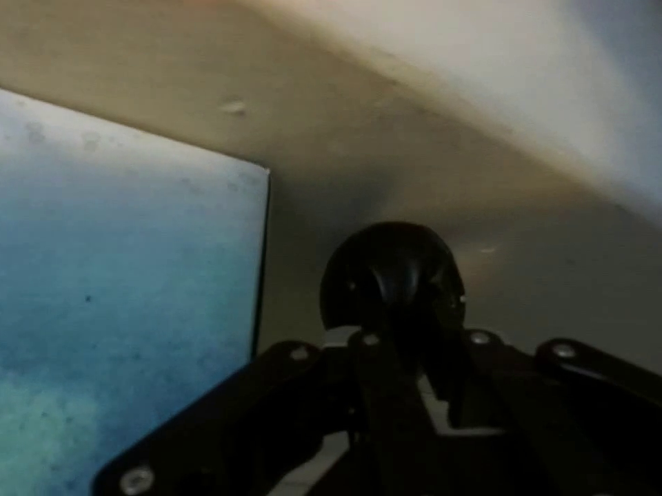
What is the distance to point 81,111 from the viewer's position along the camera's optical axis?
171 mm

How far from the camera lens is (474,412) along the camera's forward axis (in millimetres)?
118

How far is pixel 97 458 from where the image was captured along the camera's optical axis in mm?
117

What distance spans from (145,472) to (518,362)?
8.3 centimetres

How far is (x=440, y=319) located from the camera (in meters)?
0.144

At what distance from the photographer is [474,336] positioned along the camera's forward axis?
0.131 meters

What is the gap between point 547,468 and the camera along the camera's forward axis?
0.078m

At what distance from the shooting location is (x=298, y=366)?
11.6cm

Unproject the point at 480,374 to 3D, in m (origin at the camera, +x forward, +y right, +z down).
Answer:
(0.114, 0.033, 0.028)

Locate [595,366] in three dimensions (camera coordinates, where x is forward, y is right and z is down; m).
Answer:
(0.116, 0.059, 0.027)

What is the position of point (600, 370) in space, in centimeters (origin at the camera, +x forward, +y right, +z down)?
(11.5, 5.9, 2.7)

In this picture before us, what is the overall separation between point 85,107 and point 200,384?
104mm

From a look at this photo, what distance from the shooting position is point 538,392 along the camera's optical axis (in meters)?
0.100

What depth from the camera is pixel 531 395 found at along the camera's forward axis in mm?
99
